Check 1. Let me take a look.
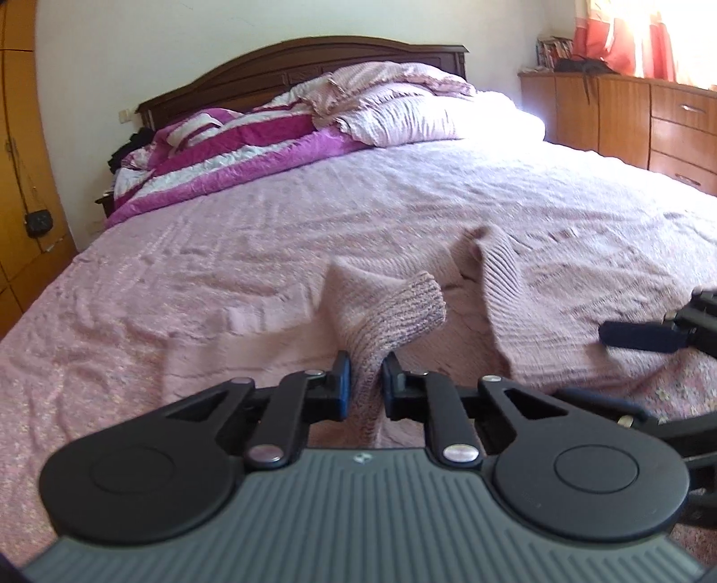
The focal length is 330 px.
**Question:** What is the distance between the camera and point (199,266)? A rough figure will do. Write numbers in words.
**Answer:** Forty-six centimetres

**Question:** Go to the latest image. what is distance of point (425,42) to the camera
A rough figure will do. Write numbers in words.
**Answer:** One hundred eighty-two centimetres

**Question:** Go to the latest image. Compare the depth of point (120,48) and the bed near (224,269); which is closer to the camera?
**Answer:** The bed near (224,269)

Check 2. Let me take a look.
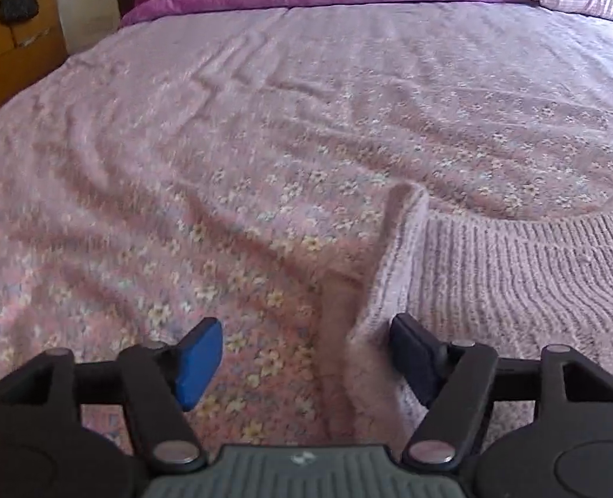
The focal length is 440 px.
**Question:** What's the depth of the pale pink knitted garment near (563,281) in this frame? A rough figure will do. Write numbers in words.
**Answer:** Eighteen centimetres

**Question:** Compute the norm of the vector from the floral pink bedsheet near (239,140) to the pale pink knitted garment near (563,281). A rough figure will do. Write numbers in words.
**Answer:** Twenty-seven centimetres

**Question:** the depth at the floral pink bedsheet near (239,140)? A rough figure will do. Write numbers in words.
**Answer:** Thirty-five centimetres

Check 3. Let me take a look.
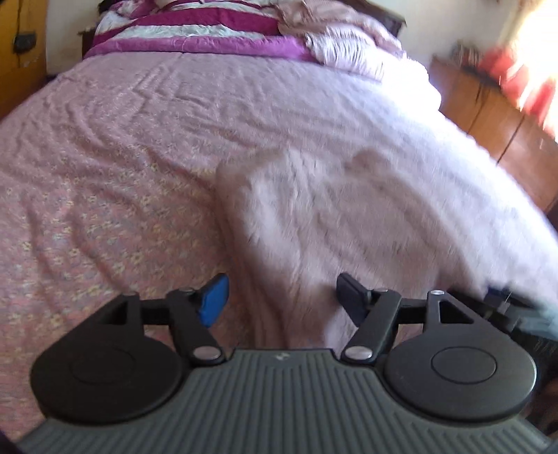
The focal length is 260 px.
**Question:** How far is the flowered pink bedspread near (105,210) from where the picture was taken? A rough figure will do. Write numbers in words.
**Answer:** Twenty-two centimetres

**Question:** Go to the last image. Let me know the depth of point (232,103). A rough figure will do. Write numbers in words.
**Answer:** Forty-eight centimetres

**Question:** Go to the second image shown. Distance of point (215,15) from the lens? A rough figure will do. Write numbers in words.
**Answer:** Ninety-three centimetres

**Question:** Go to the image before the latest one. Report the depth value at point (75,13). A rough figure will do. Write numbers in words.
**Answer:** One hundred ninety-six centimetres

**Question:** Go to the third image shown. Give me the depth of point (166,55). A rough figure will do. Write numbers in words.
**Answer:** Eighty centimetres

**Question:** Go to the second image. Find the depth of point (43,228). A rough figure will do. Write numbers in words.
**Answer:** Twenty-seven centimetres

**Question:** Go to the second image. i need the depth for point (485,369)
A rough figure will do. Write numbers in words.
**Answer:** Nine centimetres

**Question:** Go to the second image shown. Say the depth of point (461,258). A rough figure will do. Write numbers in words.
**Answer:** Nineteen centimetres

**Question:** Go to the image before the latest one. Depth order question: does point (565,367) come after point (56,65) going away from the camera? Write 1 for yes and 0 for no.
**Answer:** 0

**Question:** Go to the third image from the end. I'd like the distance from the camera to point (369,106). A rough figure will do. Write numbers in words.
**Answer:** One hundred thirteen centimetres

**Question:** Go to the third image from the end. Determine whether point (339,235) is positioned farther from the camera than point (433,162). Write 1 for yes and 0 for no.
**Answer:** 0

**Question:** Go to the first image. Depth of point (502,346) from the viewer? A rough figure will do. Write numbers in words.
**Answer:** Sixteen centimetres

